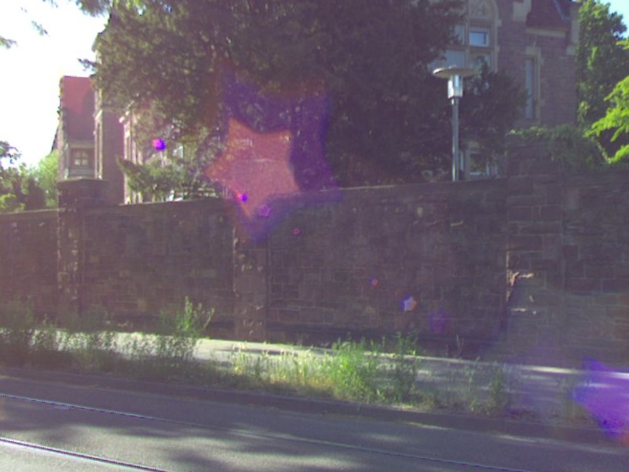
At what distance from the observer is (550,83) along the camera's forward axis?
123 feet

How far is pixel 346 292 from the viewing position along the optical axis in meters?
12.3

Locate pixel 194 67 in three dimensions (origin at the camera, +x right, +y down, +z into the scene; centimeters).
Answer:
(-310, -427, 2228)

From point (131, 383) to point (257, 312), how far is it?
3.63 meters

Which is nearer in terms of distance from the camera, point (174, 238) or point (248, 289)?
point (248, 289)

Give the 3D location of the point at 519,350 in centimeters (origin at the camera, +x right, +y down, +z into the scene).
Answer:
(252, 138, 1050)

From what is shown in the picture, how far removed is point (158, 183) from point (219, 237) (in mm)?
8835

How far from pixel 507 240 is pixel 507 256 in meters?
0.20

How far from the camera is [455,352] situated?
11056 mm

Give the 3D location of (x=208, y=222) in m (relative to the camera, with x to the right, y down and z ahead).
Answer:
(-1.75, -0.22, 14.17)

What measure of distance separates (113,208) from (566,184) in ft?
28.4

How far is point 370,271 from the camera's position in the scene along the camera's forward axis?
1205 cm

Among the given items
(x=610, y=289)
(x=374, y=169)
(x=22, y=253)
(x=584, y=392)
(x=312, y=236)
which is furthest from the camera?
(x=374, y=169)

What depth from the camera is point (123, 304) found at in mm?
15554

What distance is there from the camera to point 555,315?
10190 mm

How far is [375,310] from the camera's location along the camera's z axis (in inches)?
470

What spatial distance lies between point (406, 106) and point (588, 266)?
8573 mm

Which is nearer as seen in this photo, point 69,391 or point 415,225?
point 69,391

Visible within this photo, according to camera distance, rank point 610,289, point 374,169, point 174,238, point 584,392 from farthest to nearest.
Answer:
point 374,169
point 174,238
point 610,289
point 584,392

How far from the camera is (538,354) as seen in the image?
1036 centimetres

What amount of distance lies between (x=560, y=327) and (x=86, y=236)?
376 inches

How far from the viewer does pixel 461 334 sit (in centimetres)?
1113

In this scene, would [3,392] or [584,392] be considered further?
[3,392]
